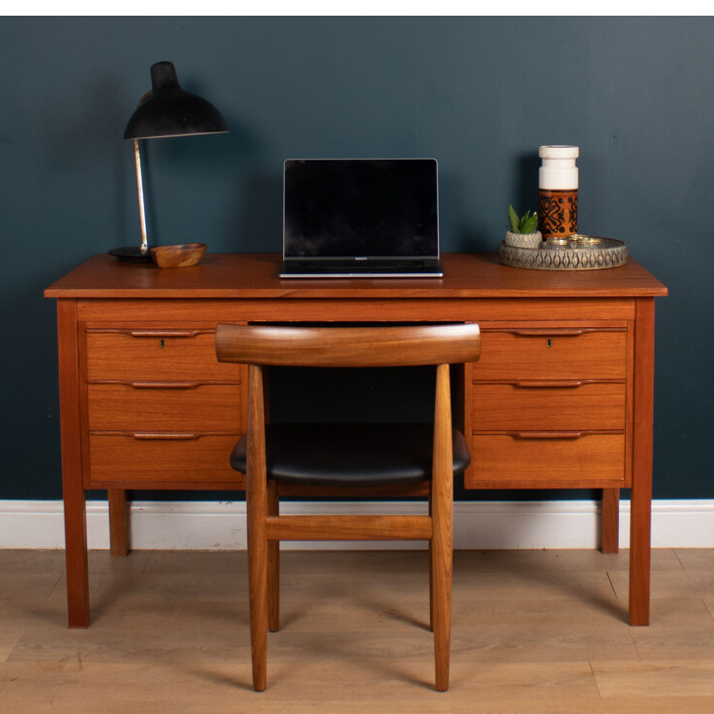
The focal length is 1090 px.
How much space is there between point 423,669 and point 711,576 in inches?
36.9

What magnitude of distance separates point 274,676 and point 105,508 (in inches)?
36.9

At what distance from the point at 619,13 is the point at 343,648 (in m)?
1.77

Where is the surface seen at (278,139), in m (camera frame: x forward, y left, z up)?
(2.94, 0.21, 0.58)

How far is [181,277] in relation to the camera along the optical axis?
264cm

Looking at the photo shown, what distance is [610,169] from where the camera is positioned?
9.66 feet

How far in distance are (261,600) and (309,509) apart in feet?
2.82

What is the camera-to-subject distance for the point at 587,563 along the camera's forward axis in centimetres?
300

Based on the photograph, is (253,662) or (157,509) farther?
(157,509)

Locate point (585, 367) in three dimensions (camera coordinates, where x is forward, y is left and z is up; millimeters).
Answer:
(2531, -529, -25)

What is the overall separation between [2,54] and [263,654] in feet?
5.64

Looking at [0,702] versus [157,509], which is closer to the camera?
[0,702]

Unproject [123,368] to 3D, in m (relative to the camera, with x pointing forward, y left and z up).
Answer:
(2.55, 0.54, -0.03)

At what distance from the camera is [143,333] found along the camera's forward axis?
2.53 m

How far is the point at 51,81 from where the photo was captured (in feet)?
9.57

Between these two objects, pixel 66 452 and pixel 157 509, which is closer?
pixel 66 452

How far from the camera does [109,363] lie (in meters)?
2.55

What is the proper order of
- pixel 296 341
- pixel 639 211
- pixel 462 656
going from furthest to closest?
pixel 639 211, pixel 462 656, pixel 296 341

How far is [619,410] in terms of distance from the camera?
100 inches

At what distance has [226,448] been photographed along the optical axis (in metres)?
2.58

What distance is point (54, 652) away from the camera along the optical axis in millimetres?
2516

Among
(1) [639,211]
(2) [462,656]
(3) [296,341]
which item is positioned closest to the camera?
(3) [296,341]

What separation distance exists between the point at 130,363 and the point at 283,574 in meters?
0.76
